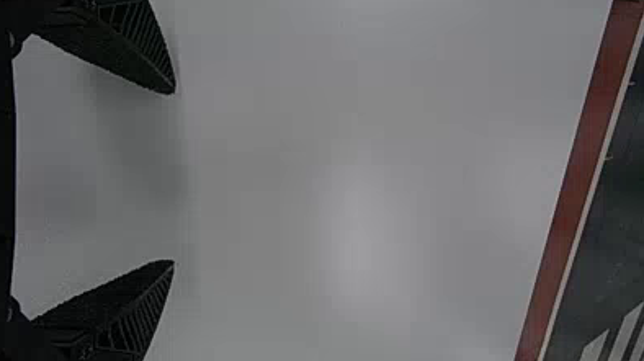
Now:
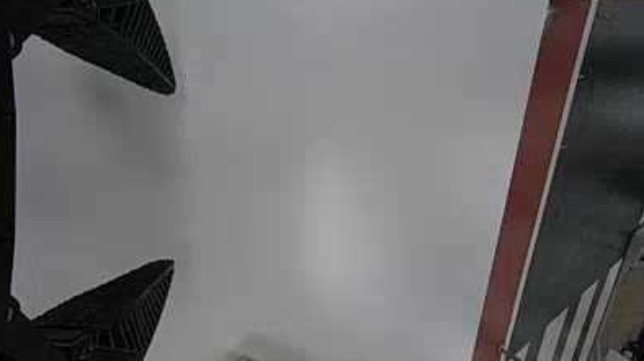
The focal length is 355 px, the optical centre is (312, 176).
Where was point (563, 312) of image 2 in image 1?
[602, 334]
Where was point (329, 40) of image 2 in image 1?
[382, 34]
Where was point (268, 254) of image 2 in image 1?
[310, 254]
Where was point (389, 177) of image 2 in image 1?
[436, 180]
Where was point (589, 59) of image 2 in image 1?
[641, 65]
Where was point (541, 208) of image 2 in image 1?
[582, 222]
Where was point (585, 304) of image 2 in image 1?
[628, 328]
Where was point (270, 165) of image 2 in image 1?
[317, 163]
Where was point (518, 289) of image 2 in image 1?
[554, 307]
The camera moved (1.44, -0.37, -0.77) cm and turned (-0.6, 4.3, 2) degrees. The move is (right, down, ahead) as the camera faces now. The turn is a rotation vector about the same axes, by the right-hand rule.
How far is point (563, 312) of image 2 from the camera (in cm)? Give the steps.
Same point in image 1: (602, 334)
Lens distortion: small
Without the rotation = (602, 334) rotated by (0.6, -4.3, -2) degrees = (564, 312)
Parallax in x = 564 - 563 = 1 px, too small to triangulate
Depth: about 397.2 cm
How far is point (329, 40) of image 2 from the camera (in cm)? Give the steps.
Same point in image 1: (382, 34)
Lens distortion: small
Without the rotation = (382, 34) rotated by (0.6, -4.3, -2) degrees = (350, 29)
Parallax in x = 350 - 329 = 21 px
Pixels from centre = 350 - 312 = 38 px
Depth = (focal length * move right - pixels from centre * move ahead) / parallax = (355 * 1.44 - 38 * (-0.77)) / 21 = (511.2 - (-29.26)) / 21 = 540.46 / 21 = 25.7 cm
